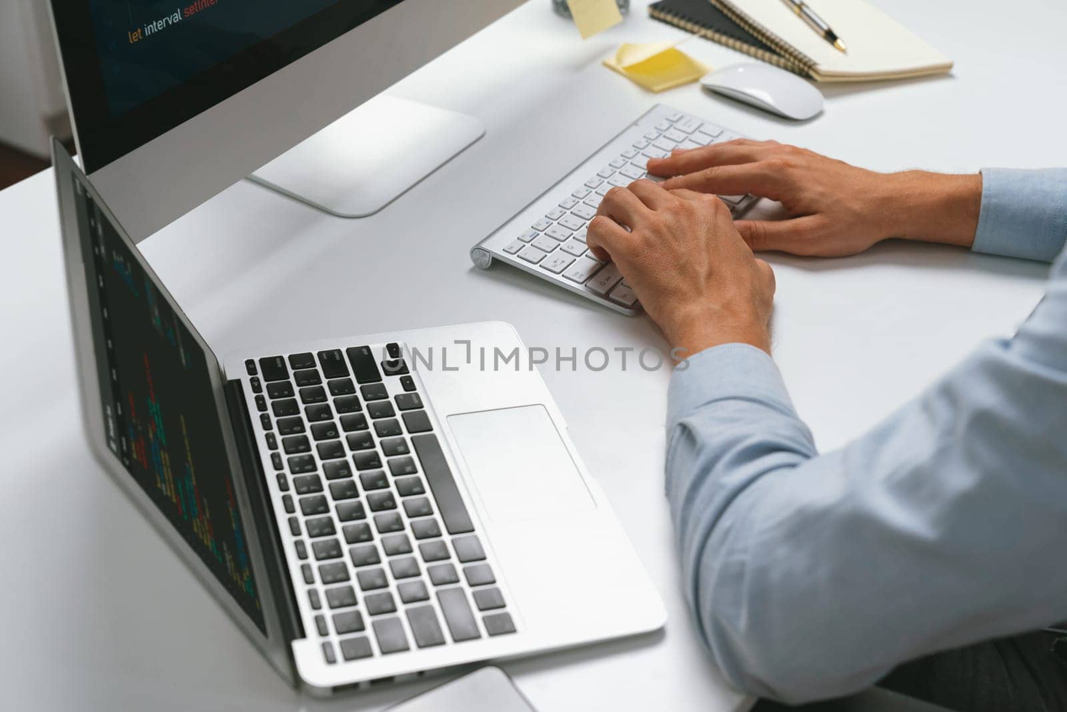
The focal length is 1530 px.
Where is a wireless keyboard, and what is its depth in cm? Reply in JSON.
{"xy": [579, 202], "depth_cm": 122.3}
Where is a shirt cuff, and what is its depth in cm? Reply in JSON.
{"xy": [725, 380], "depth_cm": 101.3}
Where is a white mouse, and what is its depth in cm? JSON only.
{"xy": [766, 89], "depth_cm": 139.5}
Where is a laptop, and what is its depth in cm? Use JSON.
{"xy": [347, 480], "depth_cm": 96.8}
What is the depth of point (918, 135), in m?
1.369
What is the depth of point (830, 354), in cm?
111.4
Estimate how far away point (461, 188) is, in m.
1.280
